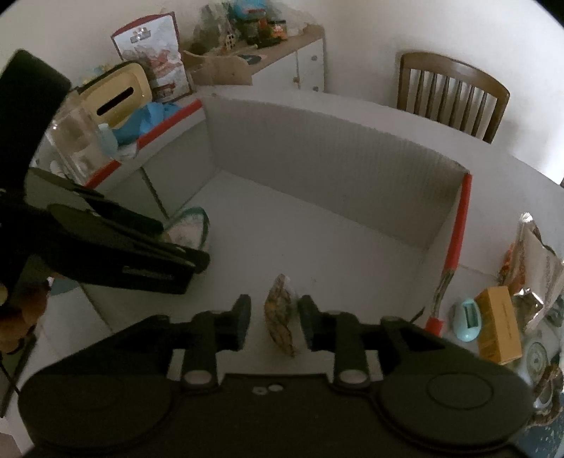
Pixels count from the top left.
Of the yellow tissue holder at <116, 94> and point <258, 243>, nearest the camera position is point <258, 243>.
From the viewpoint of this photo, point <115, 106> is 16.1 in away.
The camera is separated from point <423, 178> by 7.0 in.
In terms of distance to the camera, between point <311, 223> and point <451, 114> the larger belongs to point <451, 114>.
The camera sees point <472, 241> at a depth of 9.2 in.
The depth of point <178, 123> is 9.5 in.
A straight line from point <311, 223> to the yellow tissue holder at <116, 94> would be 18.7 in long.
